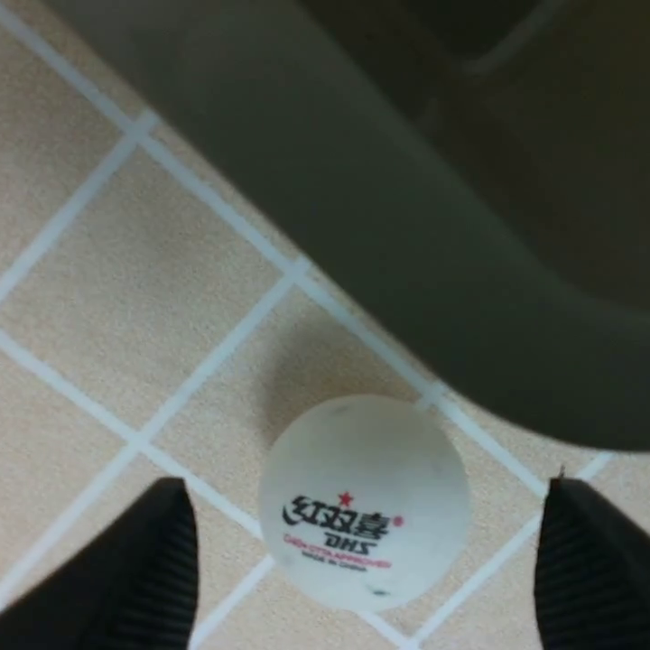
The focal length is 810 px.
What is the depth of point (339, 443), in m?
0.139
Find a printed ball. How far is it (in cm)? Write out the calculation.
Location: (364, 495)
Opposite edges: (341, 398), (387, 608)
Size in pixels = √((387 − 341)² + (608 − 398)²) = 215 px
Actual size ≈ 3.7 cm
Distance = focal length × actual size ÷ size in pixels = 810 × 3.7 ÷ 215 = 13.9 cm
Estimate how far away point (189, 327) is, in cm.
16.2
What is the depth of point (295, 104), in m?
0.066
